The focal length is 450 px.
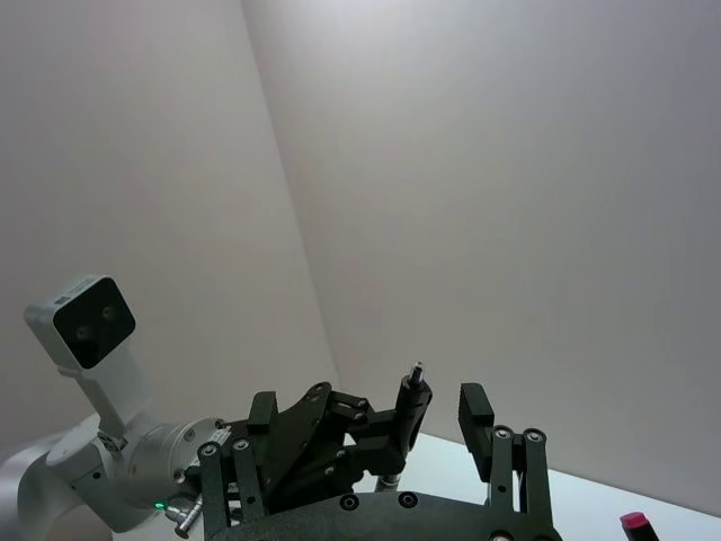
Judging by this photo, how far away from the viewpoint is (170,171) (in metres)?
0.695

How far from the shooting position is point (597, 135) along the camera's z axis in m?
0.436

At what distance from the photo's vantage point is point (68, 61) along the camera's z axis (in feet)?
1.948

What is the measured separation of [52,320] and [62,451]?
159mm

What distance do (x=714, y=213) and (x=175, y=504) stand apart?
471mm

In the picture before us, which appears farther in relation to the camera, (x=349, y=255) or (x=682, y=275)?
(x=349, y=255)

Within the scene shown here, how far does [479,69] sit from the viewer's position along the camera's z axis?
0.515 metres

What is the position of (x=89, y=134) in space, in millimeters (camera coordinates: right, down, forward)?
(-380, -193, 622)

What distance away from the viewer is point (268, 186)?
2.627ft

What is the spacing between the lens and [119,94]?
64.8 centimetres

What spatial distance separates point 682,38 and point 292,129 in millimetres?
637

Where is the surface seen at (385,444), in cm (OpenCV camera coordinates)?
(1.4, 8.7, 22.2)

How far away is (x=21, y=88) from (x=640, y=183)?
72.9cm

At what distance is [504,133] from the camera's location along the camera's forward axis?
515 millimetres

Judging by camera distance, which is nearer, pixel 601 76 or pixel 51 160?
pixel 601 76

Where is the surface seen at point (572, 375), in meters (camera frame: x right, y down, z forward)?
(0.255, 0.125, 0.524)

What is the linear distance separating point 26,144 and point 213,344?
0.384 m

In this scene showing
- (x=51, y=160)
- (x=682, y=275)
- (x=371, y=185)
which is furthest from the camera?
(x=371, y=185)

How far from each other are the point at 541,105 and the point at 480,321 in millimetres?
288

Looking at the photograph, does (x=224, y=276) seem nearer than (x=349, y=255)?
Yes

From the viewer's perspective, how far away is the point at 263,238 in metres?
0.796

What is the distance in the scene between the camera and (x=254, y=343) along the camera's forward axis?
79.2cm

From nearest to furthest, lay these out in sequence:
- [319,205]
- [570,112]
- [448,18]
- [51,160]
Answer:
[570,112]
[448,18]
[51,160]
[319,205]
